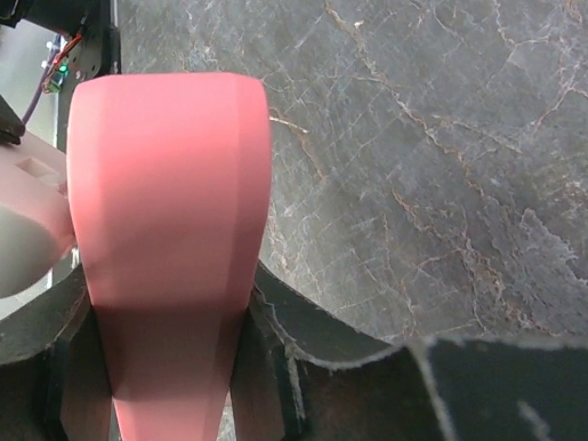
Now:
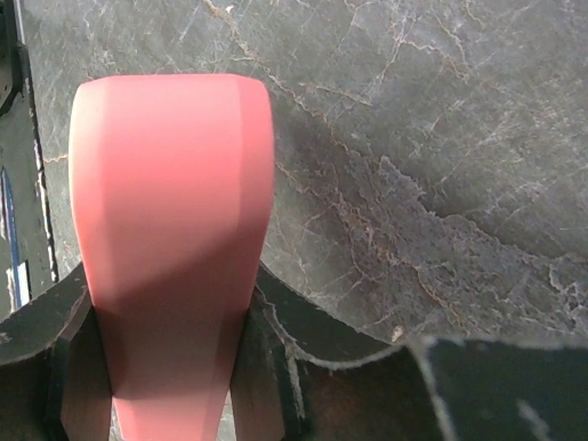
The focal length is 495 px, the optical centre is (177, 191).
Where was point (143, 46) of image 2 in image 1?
[251, 48]
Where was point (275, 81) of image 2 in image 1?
[404, 108]
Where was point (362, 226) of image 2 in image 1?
[491, 279]
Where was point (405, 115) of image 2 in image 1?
[563, 170]
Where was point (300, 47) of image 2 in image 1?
[440, 77]
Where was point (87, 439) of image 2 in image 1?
on the gripper
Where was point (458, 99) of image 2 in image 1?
out of view
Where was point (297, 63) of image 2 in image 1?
[433, 93]
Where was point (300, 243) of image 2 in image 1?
[412, 283]
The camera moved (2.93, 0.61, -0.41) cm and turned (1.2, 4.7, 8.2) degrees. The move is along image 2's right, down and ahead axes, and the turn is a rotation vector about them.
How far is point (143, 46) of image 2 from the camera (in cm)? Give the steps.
Match in image 1: (251, 48)
Lens distortion: small
With the camera's turn undone = (251, 48) rotated by (-1.2, -4.7, -8.2) degrees = (190, 54)
Parallax in x = 190 - 143 = 47 px
Pixels from centre = 190 - 177 = 13 px
Depth = (focal length * move right - pixels from centre * move ahead) / parallax = (495 * 2.93 - 13 * (-0.41)) / 47 = (1450.35 - (-5.33)) / 47 = 1455.68 / 47 = 31.0 cm
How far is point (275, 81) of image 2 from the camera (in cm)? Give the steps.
Match in image 1: (404, 108)
Lens distortion: small
With the camera's turn undone = (404, 108) rotated by (-1.2, -4.7, -8.2) degrees = (343, 94)
Parallax in x = 343 - 275 = 68 px
Pixels from centre = 343 - 177 = 166 px
Depth = (focal length * move right - pixels from centre * move ahead) / parallax = (495 * 2.93 - 166 * (-0.41)) / 68 = (1450.35 - (-68.06)) / 68 = 1518.41 / 68 = 22.3 cm
